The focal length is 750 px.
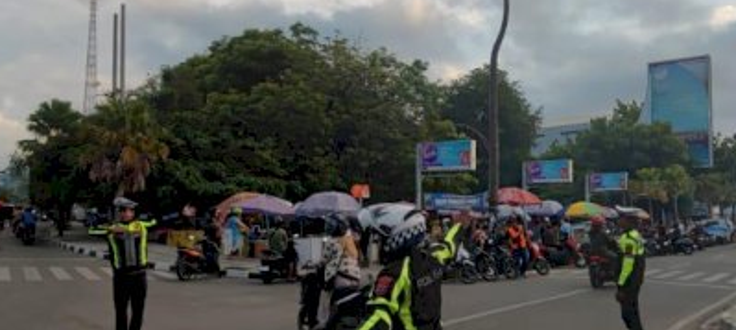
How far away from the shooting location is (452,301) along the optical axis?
13924 millimetres

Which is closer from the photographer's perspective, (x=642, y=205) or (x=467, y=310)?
(x=467, y=310)

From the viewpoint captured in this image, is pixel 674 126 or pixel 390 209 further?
pixel 674 126

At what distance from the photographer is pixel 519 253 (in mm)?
20760

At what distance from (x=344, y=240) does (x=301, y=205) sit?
15.1 meters

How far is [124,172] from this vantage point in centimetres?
3163

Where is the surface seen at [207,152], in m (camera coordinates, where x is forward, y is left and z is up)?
(33.50, 7.25, 0.58)

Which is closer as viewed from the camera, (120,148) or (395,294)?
(395,294)

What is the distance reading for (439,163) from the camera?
2940 centimetres

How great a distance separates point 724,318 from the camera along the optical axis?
11783mm

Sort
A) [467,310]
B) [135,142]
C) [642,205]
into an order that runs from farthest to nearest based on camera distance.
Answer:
[642,205] > [135,142] > [467,310]

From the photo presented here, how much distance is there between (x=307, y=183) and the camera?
34091 mm

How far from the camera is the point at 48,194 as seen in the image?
43.1 m

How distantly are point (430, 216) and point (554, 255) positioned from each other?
56.0 feet

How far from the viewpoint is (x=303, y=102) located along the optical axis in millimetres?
33957

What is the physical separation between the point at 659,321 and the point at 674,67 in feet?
159

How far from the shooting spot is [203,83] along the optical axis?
129ft

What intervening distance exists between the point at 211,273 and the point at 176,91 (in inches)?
898

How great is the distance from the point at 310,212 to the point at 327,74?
1481cm

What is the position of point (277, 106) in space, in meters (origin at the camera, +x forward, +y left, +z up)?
(34.03, 4.13, 2.68)

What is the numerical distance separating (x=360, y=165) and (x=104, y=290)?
21761 mm

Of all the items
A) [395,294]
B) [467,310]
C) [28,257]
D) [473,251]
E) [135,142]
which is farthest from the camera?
[135,142]

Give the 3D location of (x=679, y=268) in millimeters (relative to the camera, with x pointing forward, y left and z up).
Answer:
(24706, -10104, -3366)
